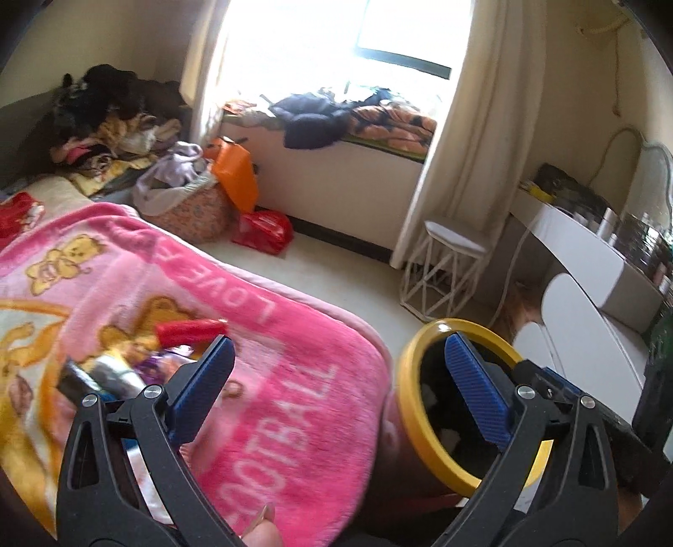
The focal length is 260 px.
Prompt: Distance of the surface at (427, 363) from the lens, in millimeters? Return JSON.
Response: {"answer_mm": 360}

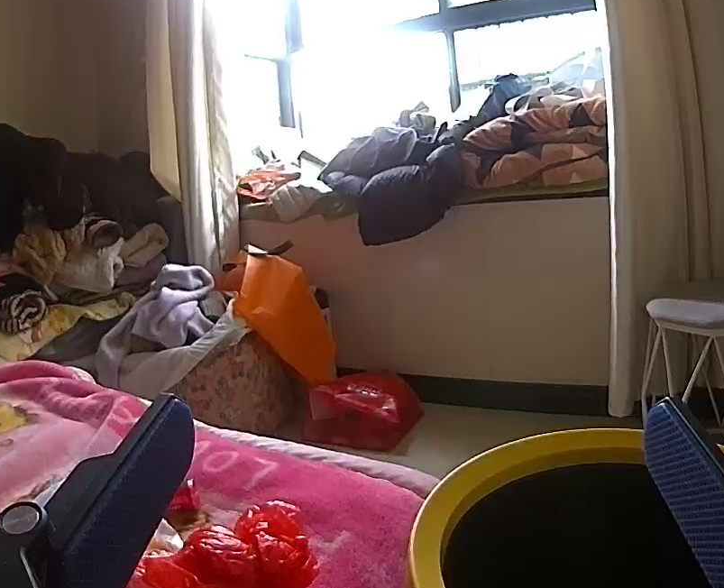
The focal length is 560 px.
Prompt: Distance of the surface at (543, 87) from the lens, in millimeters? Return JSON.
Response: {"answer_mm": 1524}

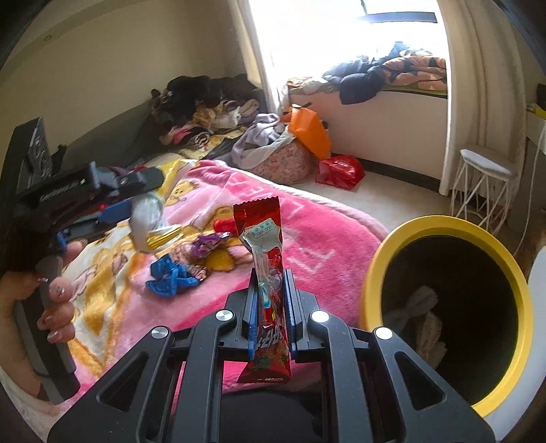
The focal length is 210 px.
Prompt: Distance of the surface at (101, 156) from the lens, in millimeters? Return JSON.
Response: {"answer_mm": 1508}

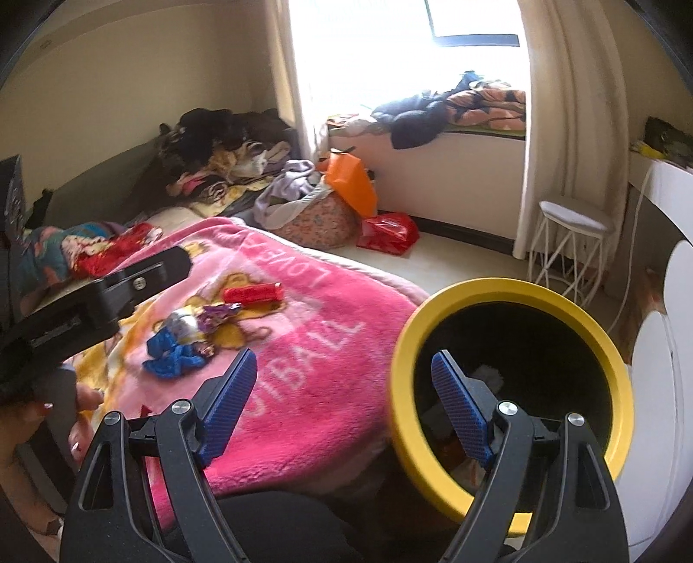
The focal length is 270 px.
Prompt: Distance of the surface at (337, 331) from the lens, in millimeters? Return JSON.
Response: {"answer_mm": 322}

